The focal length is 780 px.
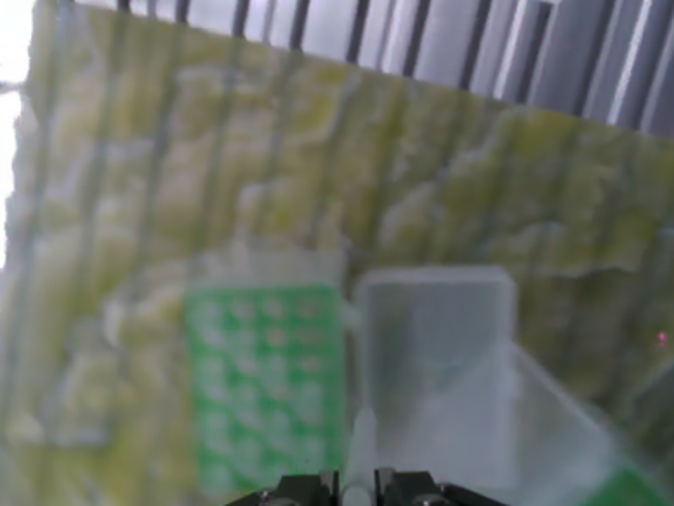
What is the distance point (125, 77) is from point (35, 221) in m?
0.125

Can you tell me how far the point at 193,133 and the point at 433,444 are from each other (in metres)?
0.268

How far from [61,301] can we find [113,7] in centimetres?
21.3

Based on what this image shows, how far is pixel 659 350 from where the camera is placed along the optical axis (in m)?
0.558

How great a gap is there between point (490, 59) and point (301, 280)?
0.203m

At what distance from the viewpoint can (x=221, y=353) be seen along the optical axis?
44.3 centimetres

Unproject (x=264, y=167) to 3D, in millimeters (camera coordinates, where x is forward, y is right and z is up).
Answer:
(557, -51, 60)

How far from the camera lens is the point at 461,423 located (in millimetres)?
491

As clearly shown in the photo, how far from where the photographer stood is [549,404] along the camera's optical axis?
1.865 ft

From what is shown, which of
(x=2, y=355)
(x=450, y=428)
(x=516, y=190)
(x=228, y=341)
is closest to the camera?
(x=228, y=341)

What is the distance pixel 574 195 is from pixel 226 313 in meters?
0.260

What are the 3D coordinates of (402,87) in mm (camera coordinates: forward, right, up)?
(538, 45, 113)

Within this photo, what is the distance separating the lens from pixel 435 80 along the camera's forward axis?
538 millimetres

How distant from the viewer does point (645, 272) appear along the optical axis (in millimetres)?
548

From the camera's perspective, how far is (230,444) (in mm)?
452

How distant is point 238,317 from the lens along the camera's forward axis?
1.441 feet

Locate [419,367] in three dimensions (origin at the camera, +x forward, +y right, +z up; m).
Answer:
(0.576, 0.061, -0.085)

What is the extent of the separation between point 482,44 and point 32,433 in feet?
1.450

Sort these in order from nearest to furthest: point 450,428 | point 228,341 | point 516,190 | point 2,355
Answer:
point 228,341 → point 450,428 → point 516,190 → point 2,355

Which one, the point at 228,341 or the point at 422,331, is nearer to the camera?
the point at 228,341

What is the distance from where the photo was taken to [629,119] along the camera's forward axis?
0.532 metres

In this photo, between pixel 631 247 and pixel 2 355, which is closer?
pixel 631 247

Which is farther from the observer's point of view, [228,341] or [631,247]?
[631,247]
